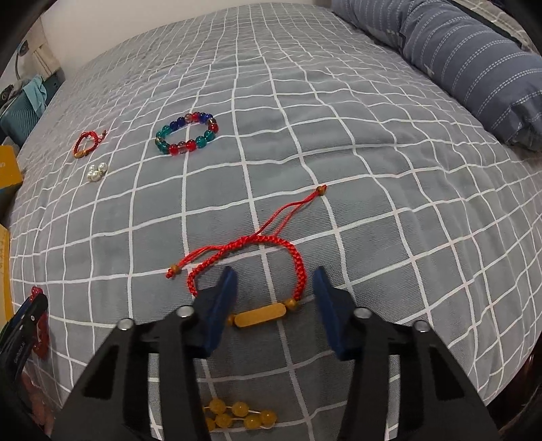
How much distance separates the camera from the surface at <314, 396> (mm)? Close to 87 mm.
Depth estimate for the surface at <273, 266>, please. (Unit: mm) 124 mm or so.
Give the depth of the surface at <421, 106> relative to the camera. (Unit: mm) It's roughly 204 mm from the lens.
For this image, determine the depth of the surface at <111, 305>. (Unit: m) The surface at <111, 305> sits about 0.107 m away.
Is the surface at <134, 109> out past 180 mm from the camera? yes
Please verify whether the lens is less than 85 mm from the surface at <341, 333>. yes
